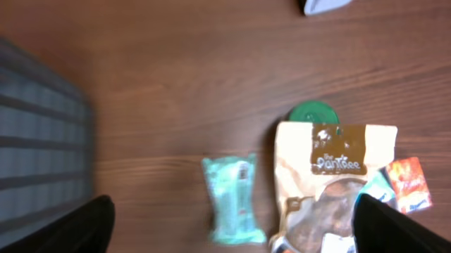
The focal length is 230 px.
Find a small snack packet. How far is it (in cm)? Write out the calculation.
Pixel: (406, 176)
Opposite edges: (401, 160), (416, 209)
Size in the image = √((416 - 401)² + (209 - 160)²) = 51 px
Real size ≈ 7.1 cm
Distance = focal length · real size / size in the image = 230 · 7.1 / 51 = 32.0 cm
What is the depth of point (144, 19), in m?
0.406
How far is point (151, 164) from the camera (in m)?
0.370
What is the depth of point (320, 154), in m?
0.282
